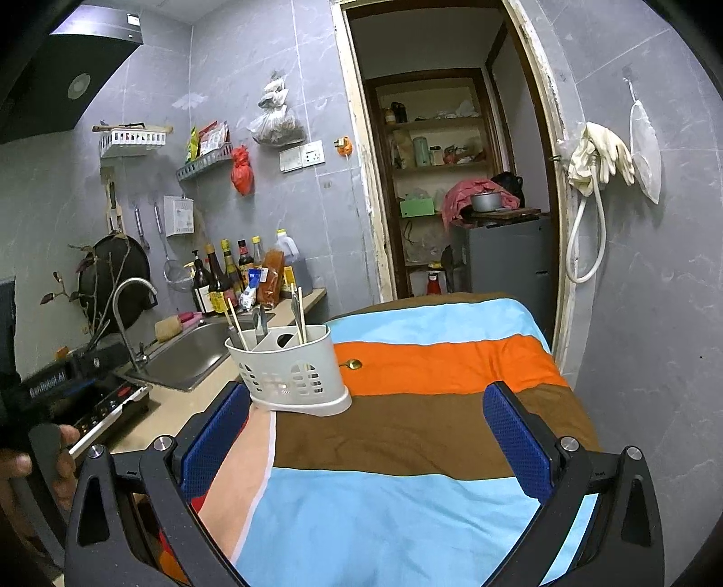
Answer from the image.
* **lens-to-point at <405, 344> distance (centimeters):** 55.5
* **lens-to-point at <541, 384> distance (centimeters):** 36.3
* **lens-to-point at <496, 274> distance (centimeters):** 124.2
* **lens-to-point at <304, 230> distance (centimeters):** 99.0
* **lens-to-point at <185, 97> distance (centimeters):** 82.3
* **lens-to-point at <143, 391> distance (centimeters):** 40.2
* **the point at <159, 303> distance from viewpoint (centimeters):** 83.4
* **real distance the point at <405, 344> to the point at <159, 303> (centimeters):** 89.4
